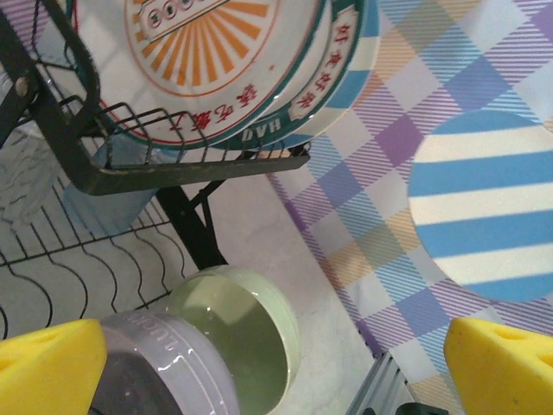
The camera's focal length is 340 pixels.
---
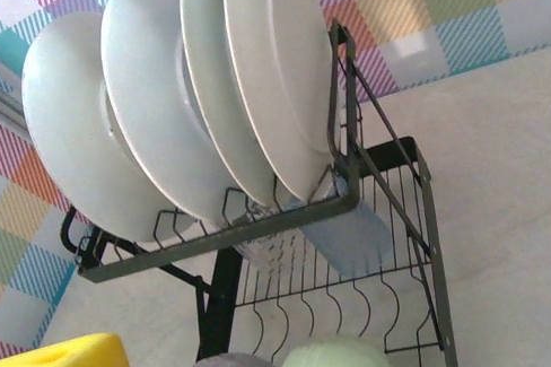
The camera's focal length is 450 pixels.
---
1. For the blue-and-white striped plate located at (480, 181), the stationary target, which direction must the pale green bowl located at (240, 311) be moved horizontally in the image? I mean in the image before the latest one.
right
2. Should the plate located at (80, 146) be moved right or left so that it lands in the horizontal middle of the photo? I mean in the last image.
right
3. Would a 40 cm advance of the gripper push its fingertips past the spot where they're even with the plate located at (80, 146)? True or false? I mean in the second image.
true
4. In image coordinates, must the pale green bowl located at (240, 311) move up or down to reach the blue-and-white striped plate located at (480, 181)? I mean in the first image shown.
up
